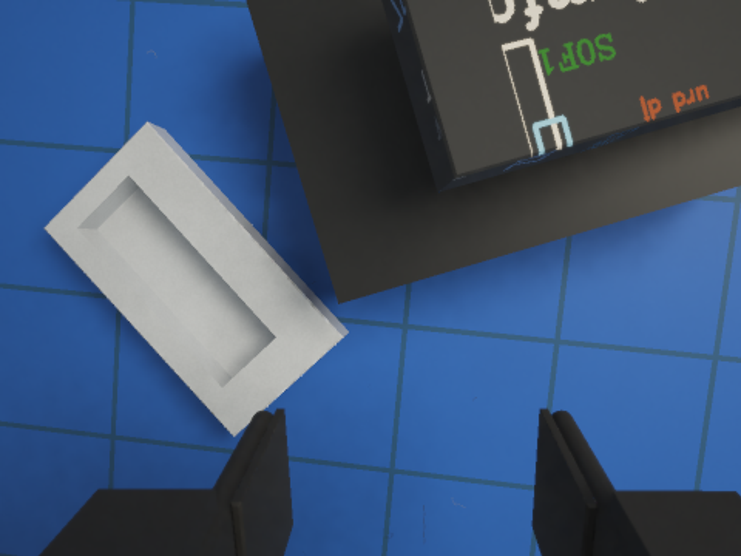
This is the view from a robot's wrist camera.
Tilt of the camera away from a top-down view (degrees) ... 8°
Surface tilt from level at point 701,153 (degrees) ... 0°
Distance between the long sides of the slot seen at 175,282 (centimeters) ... 2.1 centimetres
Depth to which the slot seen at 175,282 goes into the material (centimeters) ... 0.9 centimetres
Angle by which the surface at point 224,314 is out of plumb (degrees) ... 90°
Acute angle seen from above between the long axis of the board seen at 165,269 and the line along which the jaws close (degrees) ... 48°
